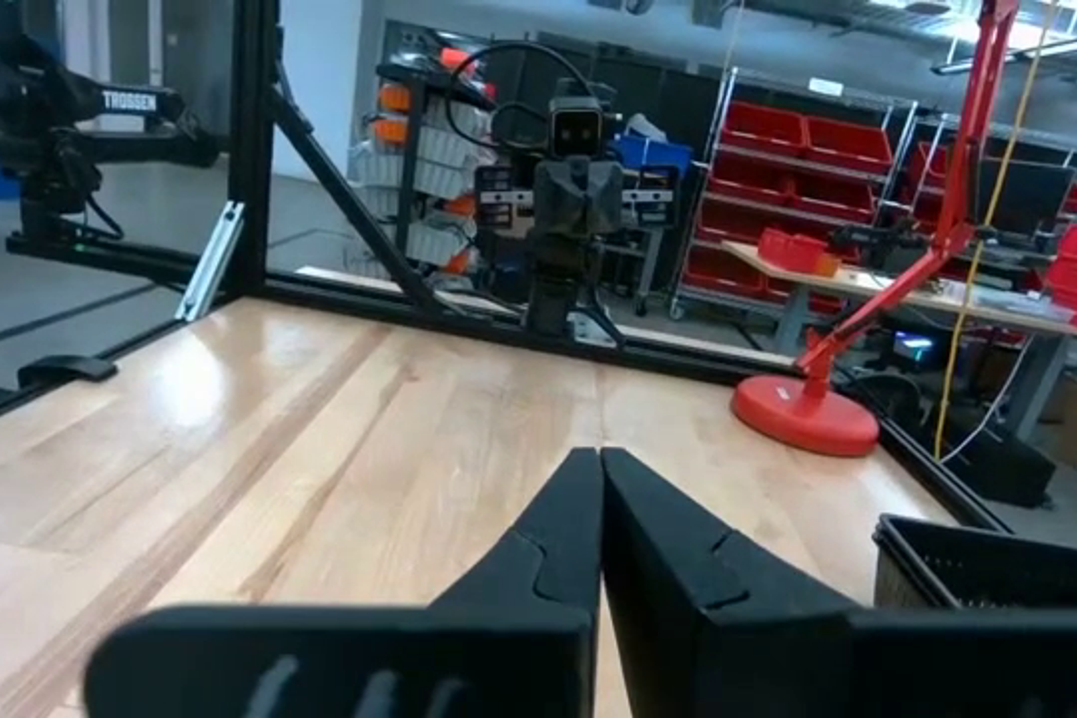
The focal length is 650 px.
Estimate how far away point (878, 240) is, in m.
3.31
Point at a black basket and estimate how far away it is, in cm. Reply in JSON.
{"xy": [1020, 565], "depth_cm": 37.8}
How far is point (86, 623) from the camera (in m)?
0.28
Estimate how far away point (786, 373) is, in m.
0.81
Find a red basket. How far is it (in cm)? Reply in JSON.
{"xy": [846, 146], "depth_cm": 426.5}
